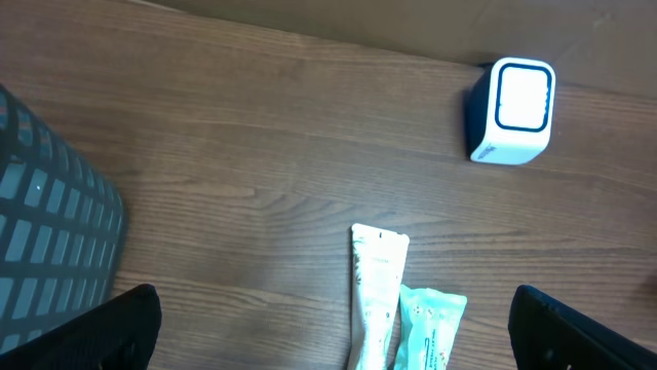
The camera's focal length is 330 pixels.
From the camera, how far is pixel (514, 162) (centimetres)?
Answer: 47.4 cm
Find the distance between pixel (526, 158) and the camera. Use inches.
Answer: 18.0 in
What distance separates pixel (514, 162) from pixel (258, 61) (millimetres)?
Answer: 401 mm
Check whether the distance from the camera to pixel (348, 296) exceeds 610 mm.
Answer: no
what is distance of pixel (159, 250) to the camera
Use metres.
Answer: 0.401 m
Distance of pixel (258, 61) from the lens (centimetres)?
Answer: 49.3 cm
